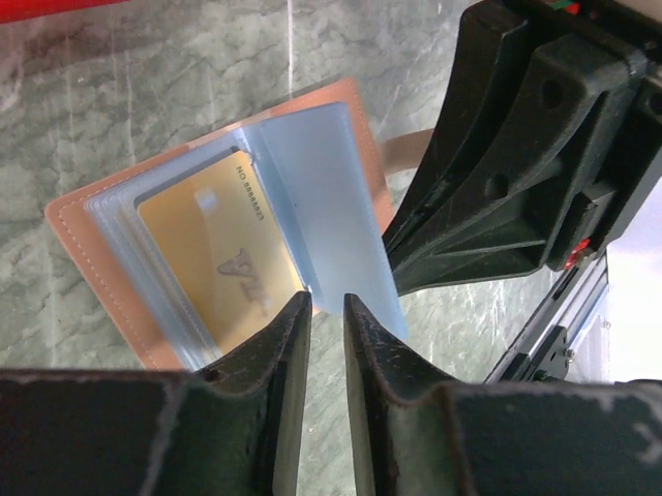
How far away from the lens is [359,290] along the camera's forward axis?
17.6 cm

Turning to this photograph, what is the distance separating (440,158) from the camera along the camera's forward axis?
154mm

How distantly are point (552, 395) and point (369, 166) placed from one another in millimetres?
210

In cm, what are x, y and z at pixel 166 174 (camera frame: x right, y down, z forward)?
(-5.8, -2.7, 14.4)

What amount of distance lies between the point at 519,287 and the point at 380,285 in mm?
290

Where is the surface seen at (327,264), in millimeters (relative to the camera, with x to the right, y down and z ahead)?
(-1, 6, 185)

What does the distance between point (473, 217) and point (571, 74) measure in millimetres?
53

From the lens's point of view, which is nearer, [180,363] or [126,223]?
[126,223]

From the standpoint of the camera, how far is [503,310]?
38.0 centimetres

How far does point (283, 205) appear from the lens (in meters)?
0.18

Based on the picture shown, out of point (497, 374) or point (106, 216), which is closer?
point (106, 216)

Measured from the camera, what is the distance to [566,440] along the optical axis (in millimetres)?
32

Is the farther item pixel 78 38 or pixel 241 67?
pixel 241 67

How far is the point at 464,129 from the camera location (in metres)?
0.14

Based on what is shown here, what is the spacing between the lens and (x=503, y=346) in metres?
0.39

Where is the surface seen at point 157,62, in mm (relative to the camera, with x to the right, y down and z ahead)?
(-67, -73, 156)

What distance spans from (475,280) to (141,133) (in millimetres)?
153

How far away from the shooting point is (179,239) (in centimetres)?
14.6

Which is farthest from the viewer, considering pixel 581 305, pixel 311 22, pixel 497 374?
pixel 581 305

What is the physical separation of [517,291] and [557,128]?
0.32m

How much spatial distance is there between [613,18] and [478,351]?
29.0cm

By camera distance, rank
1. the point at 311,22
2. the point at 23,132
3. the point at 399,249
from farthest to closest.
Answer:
the point at 311,22, the point at 399,249, the point at 23,132

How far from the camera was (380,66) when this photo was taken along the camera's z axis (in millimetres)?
239
